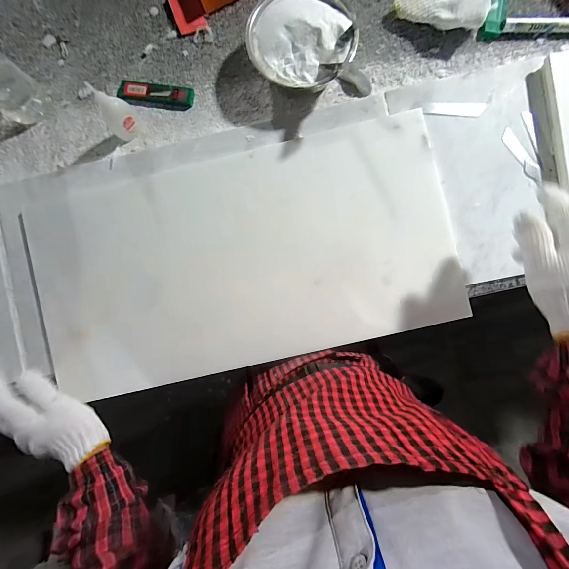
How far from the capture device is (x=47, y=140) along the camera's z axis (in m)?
0.442

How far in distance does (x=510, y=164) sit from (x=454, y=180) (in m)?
0.088

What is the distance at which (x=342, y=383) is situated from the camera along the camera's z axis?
29.7 centimetres

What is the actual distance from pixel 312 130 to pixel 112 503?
0.533 metres

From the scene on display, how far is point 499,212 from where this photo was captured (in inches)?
16.07

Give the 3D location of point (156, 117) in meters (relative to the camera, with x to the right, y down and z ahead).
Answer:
(-0.199, -0.258, 0.439)

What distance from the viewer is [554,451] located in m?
0.284

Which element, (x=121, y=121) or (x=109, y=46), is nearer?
(x=121, y=121)

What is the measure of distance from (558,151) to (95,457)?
0.726 metres

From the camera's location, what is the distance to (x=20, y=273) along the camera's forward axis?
0.431 metres

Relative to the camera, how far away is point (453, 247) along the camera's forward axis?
0.402 m

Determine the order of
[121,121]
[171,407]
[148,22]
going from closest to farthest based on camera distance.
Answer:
[121,121] < [148,22] < [171,407]

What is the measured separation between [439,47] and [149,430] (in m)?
1.462

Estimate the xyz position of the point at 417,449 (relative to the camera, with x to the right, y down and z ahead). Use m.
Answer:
(0.090, 0.112, 0.191)

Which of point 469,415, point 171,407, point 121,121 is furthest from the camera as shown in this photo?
point 171,407

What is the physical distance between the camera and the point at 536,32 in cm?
41.9

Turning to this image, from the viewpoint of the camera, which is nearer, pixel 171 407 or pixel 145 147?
pixel 145 147

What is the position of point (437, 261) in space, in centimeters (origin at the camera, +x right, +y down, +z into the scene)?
(21.6, -3.3, 40.0)

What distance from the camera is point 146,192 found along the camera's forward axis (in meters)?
0.418

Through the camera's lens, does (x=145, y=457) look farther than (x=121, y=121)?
Yes

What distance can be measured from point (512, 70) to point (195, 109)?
1.564 ft

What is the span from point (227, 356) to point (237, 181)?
264 mm

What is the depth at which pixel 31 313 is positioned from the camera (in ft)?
1.404
